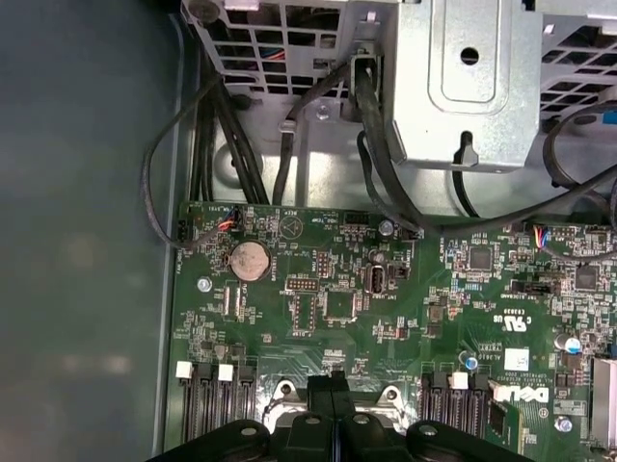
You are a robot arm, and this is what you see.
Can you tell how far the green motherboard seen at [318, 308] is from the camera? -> 8.0 inches
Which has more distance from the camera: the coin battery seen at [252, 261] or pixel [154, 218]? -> the coin battery seen at [252, 261]
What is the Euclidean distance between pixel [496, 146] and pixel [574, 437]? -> 7.0 inches
